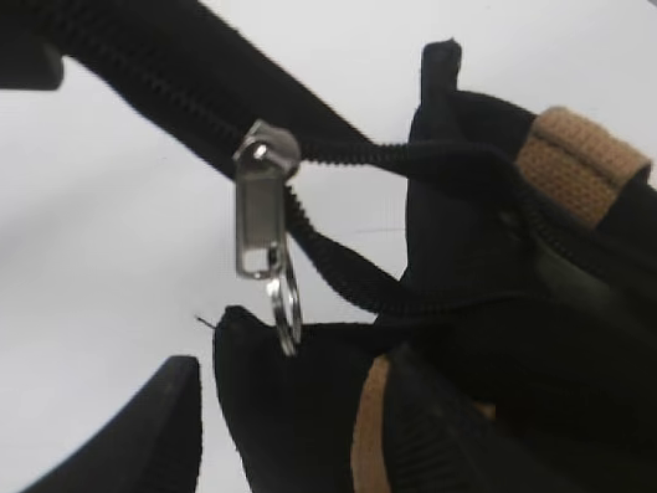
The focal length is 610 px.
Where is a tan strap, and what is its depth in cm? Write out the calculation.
Location: (571, 160)
Endpoints: (532, 128), (618, 193)
Apparent size = sqrt((618 - 532)^2 + (193 - 128)^2) = 108 px
Real size ≈ 2.7 cm
Distance from the camera = focal length * real size / apparent size = 610 * 2.7 / 108 = 15.2 cm
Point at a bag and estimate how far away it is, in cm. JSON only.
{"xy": [488, 440], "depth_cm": 8.6}
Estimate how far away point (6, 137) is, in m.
0.385
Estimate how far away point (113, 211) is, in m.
0.337
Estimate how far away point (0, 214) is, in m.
0.358
